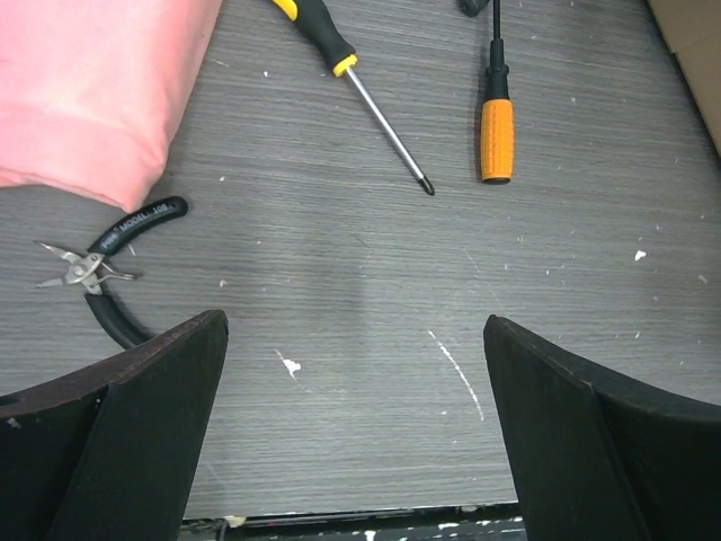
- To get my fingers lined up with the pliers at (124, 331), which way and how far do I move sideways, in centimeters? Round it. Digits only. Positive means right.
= -14
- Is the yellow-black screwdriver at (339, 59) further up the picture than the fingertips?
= yes
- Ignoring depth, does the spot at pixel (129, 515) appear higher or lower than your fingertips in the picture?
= lower
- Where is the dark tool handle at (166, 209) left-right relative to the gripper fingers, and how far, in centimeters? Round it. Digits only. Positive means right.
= -11
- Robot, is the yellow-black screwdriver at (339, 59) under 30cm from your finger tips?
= yes
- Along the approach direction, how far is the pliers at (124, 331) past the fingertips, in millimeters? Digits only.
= 53
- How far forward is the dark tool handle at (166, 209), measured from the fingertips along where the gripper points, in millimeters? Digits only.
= 109
